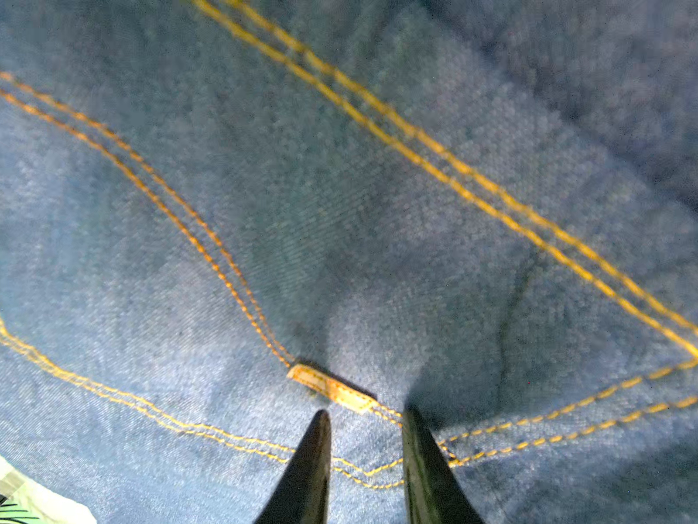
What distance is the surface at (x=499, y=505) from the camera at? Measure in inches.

3.9 in.

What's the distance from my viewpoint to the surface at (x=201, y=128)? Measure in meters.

0.068 m.

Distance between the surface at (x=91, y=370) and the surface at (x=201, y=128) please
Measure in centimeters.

11.2 cm.

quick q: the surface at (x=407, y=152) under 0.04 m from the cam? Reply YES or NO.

NO.

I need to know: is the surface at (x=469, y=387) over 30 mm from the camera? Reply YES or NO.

YES.

